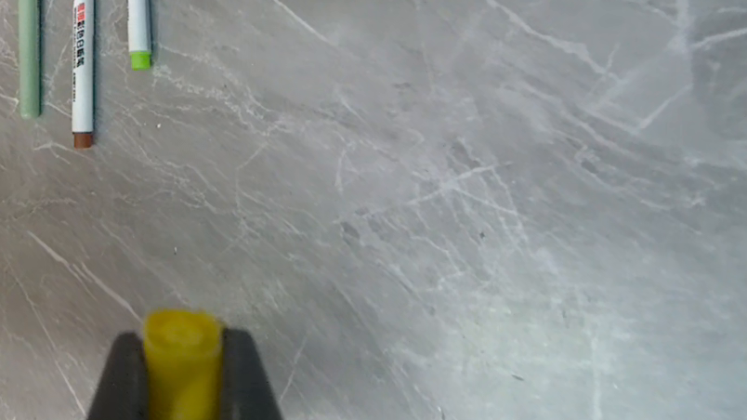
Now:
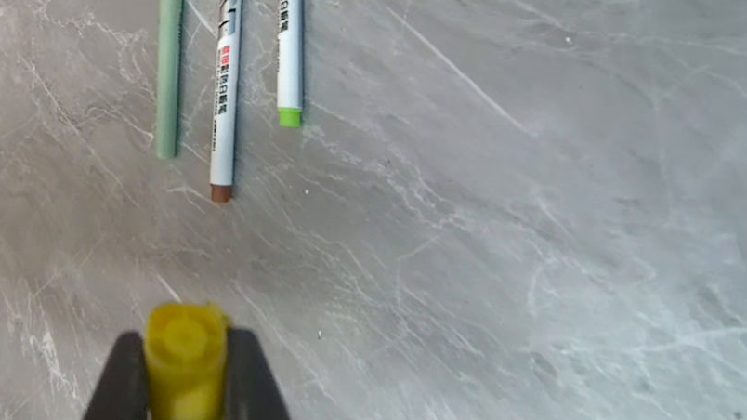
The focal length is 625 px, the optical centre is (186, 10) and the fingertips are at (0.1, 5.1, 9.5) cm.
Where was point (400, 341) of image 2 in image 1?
[241, 239]
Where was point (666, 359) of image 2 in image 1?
[434, 204]
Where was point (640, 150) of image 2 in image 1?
[408, 43]
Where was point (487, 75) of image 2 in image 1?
[297, 0]
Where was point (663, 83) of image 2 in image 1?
out of view
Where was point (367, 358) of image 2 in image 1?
[215, 260]
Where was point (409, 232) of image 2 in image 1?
[244, 144]
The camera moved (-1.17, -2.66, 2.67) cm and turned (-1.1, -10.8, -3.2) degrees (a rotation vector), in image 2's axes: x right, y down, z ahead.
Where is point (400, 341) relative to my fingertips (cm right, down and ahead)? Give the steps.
Same point in image 1: (241, 239)
Lens distortion: small
Corrected for the turn = (241, 239) rotated by (1.1, 10.8, 3.2) degrees = (349, 239)
Shift in y = 239 - 341 = -102 px
Pixels from centre = 239 - 10 = 229 px
Depth = (focal length · move down - pixels from centre · move ahead) / shift = (625 · (-2.66) - 229 · 2.67) / (-102) = (-1662.5 - 611.43) / (-102) = -2273.93 / (-102) = 22.3 cm
Right of the camera ≈ 7.7 cm
Down from the camera ≈ 11.0 cm
From the fingertips = (right, down, depth) - fingertips = (7.7, 11.0, 22.3) - (0.1, 5.1, 9.5) = (7.6, 5.9, 12.8) cm
Between the fingers? no
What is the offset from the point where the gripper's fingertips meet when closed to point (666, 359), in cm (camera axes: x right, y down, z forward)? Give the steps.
Same point in image 1: (434, 204)
Lens distortion: small
Corrected for the turn = (434, 204) rotated by (1.1, 10.8, 3.2) degrees = (568, 228)
Shift in y = 228 - 359 = -131 px
Pixels from centre = 228 - 10 = 218 px
Depth = (focal length · move down - pixels from centre · move ahead) / shift = (625 · (-2.66) - 218 · 2.67) / (-131) = (-1662.5 - 582.06) / (-131) = -2244.56 / (-131) = 17.1 cm
Right of the camera ≈ 13.2 cm
Down from the camera ≈ 8.9 cm
From the fingertips = (right, down, depth) - fingertips = (13.2, 8.9, 17.1) - (0.1, 5.1, 9.5) = (13.1, 3.8, 7.6) cm
Between the fingers? no
